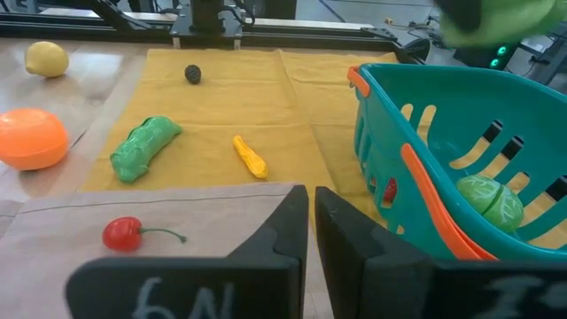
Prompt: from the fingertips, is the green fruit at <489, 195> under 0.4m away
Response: Yes.

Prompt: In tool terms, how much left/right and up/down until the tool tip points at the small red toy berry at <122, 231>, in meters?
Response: left: 0.123, then down: 0.064

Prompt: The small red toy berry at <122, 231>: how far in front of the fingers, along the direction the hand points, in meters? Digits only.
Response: 0.074

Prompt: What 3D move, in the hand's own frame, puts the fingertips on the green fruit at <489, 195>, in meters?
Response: right: 0.155, then down: 0.053, then forward: 0.109

